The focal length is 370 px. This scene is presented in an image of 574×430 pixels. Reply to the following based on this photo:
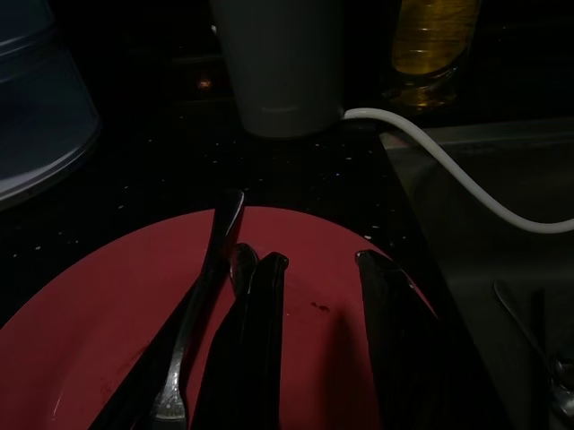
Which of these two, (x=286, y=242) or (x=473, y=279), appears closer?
(x=286, y=242)

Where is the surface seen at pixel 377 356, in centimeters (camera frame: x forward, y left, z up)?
(8.1, -2.0, -3.2)

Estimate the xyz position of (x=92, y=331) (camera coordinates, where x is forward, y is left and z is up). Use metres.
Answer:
(0.189, 0.104, -0.062)

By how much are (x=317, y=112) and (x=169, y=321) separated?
0.23 m

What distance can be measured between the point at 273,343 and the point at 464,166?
347mm

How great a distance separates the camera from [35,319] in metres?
0.19

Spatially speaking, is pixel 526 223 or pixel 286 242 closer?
pixel 286 242

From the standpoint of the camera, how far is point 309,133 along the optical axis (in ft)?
1.09

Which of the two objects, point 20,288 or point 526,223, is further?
point 526,223

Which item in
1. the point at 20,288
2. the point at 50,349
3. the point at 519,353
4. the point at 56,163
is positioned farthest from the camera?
the point at 519,353

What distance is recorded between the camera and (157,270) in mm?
214

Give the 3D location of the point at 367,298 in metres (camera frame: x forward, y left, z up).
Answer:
(0.097, -0.021, -0.023)

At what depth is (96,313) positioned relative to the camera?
196 mm

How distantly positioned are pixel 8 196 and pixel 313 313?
0.27 m

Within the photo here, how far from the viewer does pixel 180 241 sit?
8.89 inches

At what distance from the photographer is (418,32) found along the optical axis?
1.119ft

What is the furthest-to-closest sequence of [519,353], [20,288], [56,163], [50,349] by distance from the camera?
[519,353]
[56,163]
[20,288]
[50,349]

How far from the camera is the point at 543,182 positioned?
374 mm

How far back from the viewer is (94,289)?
204 mm

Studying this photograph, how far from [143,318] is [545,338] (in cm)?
41.6

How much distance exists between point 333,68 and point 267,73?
0.192 feet

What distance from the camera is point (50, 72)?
0.32m
